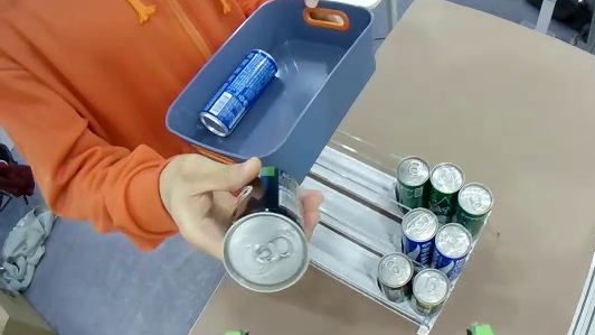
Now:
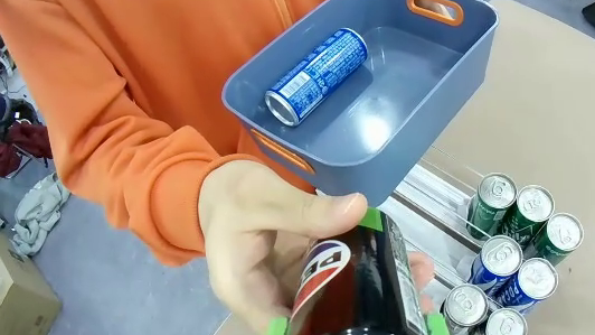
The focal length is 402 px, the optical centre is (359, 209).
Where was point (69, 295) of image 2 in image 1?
[63, 323]
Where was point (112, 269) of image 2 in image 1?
[100, 293]
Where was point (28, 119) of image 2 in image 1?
[5, 160]
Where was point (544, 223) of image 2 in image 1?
[456, 194]
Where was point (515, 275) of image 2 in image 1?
[432, 239]
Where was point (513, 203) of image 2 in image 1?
[427, 180]
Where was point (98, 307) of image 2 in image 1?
[91, 331]
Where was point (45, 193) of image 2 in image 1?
[28, 229]
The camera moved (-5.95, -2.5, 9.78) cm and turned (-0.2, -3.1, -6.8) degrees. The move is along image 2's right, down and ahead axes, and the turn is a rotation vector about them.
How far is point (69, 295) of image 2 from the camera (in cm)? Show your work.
Match in image 1: (63, 323)
Lens distortion: too large to triangulate
Depth ≈ 160.3 cm
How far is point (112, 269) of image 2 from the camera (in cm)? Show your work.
Match in image 1: (100, 293)
Lens distortion: too large to triangulate
Depth ≈ 164.5 cm
